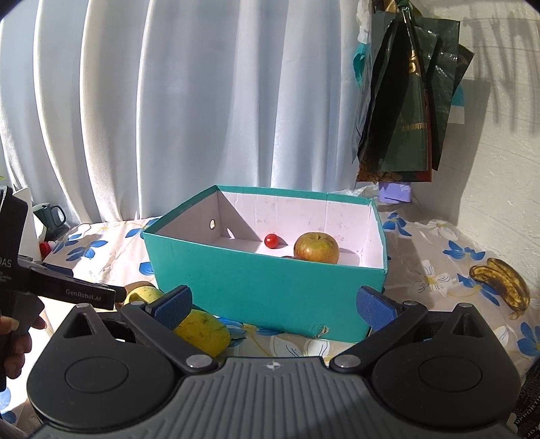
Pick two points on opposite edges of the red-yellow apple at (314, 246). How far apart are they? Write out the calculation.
Physical size ≈ 6.8 cm
Endpoints: (294, 244), (338, 249)
Size in pixels = √((338 - 294)² + (249 - 244)²) = 44 px
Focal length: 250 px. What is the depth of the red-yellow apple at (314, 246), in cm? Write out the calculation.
Distance = focal length · physical size / size in pixels = 250 · 6.8 / 44 = 38.6 cm
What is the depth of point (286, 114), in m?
0.579
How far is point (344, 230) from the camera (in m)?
0.431
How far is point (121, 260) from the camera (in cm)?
42.2
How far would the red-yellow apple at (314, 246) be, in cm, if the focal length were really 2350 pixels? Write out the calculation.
Distance = focal length · physical size / size in pixels = 2350 · 6.8 / 44 = 363.2 cm
